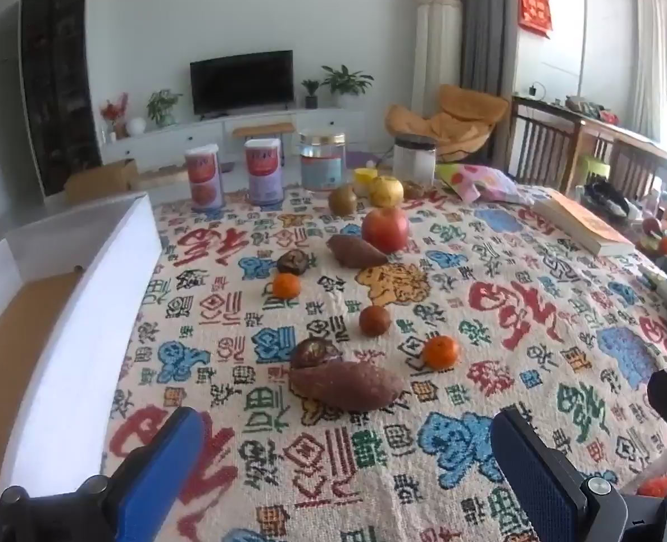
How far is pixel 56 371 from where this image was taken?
186mm

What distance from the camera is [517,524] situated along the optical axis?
173mm

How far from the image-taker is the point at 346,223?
568mm

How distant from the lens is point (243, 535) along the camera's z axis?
18.0 cm

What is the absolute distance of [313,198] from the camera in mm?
661

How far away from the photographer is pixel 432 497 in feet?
0.661

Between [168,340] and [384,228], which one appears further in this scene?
[384,228]

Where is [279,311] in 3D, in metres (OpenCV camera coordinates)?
(-0.060, 0.044, 0.383)

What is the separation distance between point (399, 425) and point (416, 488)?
58mm

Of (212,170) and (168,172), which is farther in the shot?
(168,172)

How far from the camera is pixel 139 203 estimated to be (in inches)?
16.57

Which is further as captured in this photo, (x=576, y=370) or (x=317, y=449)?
(x=576, y=370)

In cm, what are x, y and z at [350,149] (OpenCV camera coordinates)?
(14.5, -106.7, 292.4)

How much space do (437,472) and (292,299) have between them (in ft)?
0.815

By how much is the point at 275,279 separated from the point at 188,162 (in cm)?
34.4

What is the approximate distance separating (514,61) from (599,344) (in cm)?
257.4

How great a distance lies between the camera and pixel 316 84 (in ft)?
8.760

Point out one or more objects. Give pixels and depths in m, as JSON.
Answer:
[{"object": "small orange", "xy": [441, 351], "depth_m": 0.299}, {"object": "white box", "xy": [73, 302], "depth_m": 0.239}, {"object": "patterned table", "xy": [462, 507], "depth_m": 0.192}]
